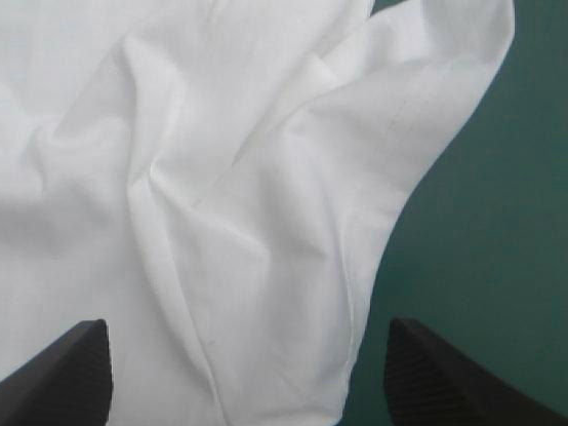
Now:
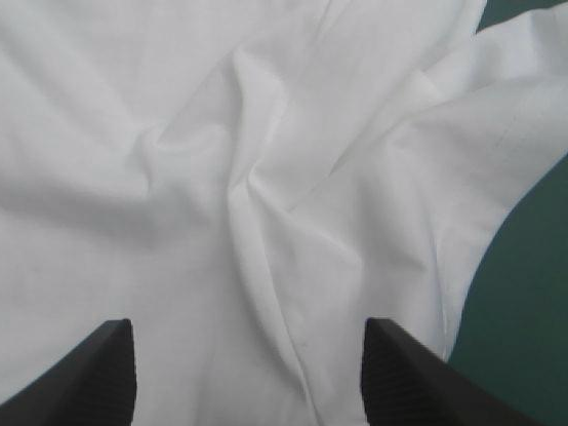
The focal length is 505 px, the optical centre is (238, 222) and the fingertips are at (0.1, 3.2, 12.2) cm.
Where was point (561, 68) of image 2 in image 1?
[451, 49]
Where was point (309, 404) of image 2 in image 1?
[217, 404]
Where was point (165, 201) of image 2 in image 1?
[63, 201]
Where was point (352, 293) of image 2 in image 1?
[259, 286]
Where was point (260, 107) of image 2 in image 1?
[157, 97]
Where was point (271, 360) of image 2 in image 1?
[181, 361]
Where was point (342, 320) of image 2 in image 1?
[250, 315]
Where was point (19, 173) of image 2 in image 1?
out of view
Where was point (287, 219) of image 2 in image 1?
[191, 214]
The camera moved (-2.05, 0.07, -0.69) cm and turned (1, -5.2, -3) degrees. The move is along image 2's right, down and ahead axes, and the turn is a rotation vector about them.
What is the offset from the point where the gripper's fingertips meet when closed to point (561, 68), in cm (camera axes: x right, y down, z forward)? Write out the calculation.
Same point in image 1: (451, 49)
Lens distortion: small
With the camera's turn undone = (451, 49) rotated by (-1, 5.2, 3) degrees = (515, 64)
Disparity in x = 515 − 561 = -46 px
Pixels from centre = 515 − 238 = 277 px
Depth = (focal length × move right − pixels from centre × move ahead) / disparity = (505 × (-2.05) − 277 × (-0.69)) / (-46) = (-1035.25 − (-191.13)) / (-46) = -844.12 / (-46) = 18.4 cm
Right of the camera = (x − centre x) × depth / focal length = (561 − 238) × 18.4 / 505 = 11.8 cm
Down from the camera = (y − centre y) × depth / focal length = (68 − 222) × 18.4 / 505 = -5.6 cm
From the fingertips = (right, down, depth) − fingertips = (11.8, -5.6, 18.4) − (0.1, 3.2, 12.2) = (11.7, -8.8, 6.2) cm
Would closing now pinch that exact spot? no
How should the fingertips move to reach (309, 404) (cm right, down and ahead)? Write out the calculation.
Same point in image 1: (217, 404)
Lens distortion: small
With the camera's turn undone = (217, 404) rotated by (-1, 5.2, 3) degrees = (253, 414)
Disparity in x = 253 − 309 = -56 px
Pixels from centre = 253 − 238 = 15 px
Depth = (focal length × move right − pixels from centre × move ahead) / disparity = (505 × (-2.05) − 15 × (-0.69)) / (-56) = (-1035.25 − (-10.35)) / (-56) = -1024.9 / (-56) = 18.3 cm
Right of the camera = (x − centre x) × depth / focal length = (309 − 238) × 18.3 / 505 = 2.6 cm
Down from the camera = (y − centre y) × depth / focal length = (404 − 222) × 18.3 / 505 = 6.6 cm
From the fingertips = (right, down, depth) − fingertips = (2.6, 6.6, 18.3) − (0.1, 3.2, 12.2) = (2.5, 3.4, 6.1) cm
Would closing now pinch that exact spot? no
